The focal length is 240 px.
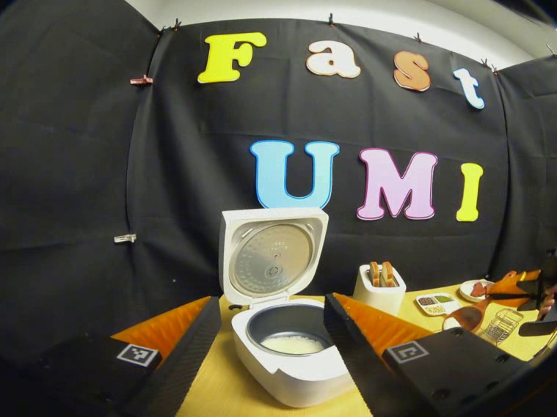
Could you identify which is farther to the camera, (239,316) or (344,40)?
(344,40)

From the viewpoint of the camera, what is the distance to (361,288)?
25.11 inches

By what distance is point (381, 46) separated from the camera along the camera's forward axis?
2.543 feet

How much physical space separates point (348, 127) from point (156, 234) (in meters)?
0.917

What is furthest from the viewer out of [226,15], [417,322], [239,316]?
[226,15]

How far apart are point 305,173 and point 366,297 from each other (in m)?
0.537

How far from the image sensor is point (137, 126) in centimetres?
80.2

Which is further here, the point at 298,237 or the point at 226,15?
the point at 226,15

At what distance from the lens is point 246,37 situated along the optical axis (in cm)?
78.5

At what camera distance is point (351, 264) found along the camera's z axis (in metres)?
0.891

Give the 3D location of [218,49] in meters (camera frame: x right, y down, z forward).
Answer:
(-0.258, -0.799, 0.792)

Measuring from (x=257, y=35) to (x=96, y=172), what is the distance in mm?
946

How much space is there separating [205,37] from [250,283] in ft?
3.801

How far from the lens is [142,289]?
0.859 metres

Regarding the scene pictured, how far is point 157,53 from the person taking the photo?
772mm

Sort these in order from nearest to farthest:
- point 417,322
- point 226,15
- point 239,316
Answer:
1. point 239,316
2. point 417,322
3. point 226,15

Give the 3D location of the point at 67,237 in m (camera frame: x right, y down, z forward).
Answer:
(-0.660, 0.122, 0.513)

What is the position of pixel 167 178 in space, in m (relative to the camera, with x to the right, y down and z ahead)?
(-0.449, -0.134, 0.871)

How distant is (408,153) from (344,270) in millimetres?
594

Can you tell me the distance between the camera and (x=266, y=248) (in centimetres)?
47.4

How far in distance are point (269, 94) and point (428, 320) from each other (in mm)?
1105

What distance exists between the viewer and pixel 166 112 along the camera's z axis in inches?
32.23

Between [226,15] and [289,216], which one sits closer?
[289,216]
